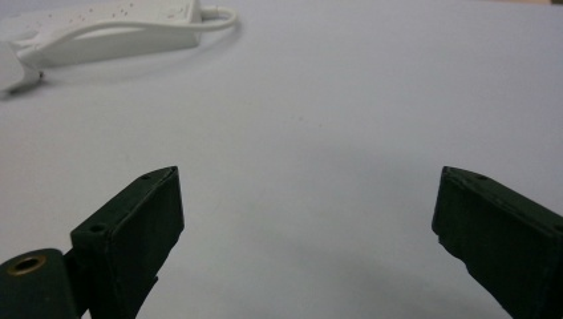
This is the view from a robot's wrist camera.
Taking 200 mm as the threshold, is the strip at x=106, y=29 beyond it from the camera?
Yes
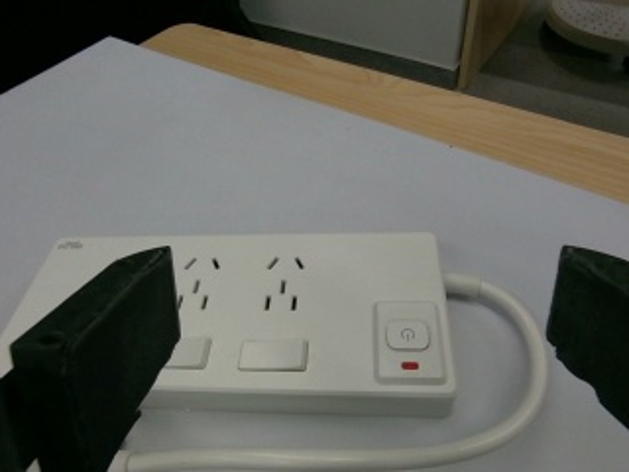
Taking 140 mm as the threshold, is the surface at x=301, y=179 beyond it from the camera?
Yes
